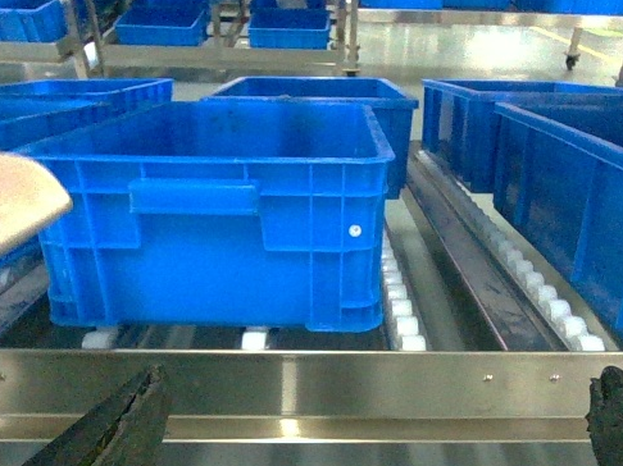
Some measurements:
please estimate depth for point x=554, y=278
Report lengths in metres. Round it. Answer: 0.65 m.
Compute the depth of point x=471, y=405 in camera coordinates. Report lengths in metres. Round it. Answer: 0.42 m.
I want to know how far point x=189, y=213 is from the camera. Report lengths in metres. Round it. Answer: 0.41 m.
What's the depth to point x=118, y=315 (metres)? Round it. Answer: 0.48 m.
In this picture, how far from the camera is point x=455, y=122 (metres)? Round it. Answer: 1.00 m.
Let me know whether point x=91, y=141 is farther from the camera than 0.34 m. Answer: Yep.
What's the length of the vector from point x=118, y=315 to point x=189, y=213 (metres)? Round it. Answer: 0.14 m.
